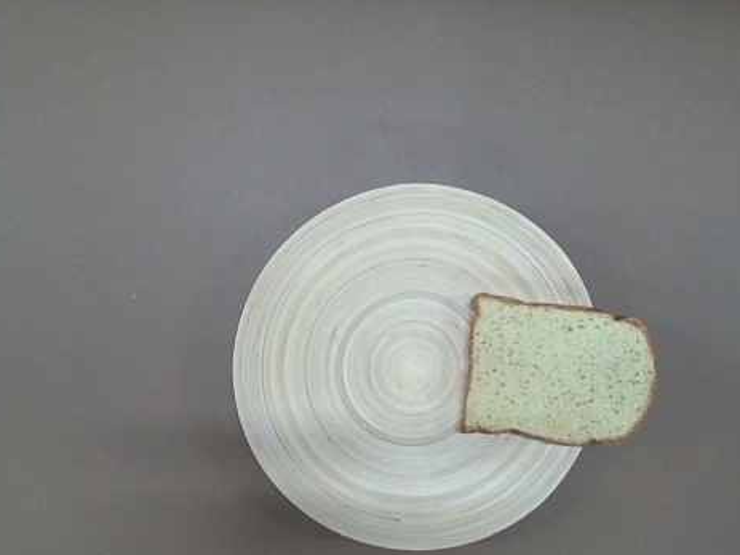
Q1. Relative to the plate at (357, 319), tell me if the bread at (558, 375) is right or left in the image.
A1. Right

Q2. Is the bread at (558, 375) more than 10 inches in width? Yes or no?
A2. No

